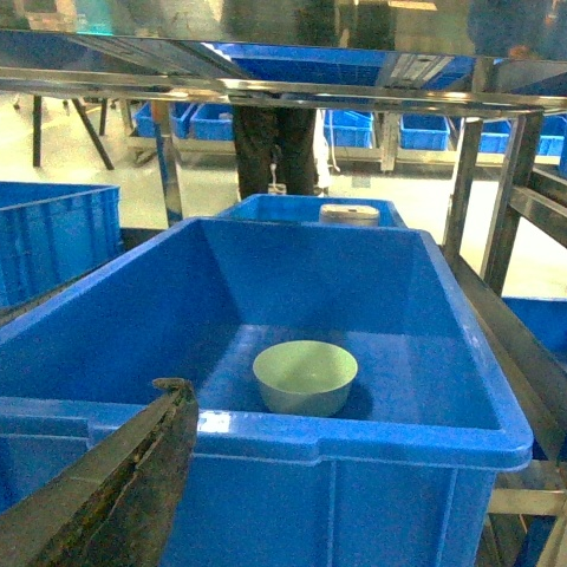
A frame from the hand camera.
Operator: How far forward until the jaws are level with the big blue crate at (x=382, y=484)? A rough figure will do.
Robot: 4 in.
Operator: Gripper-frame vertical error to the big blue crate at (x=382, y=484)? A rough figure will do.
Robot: 6 in down.
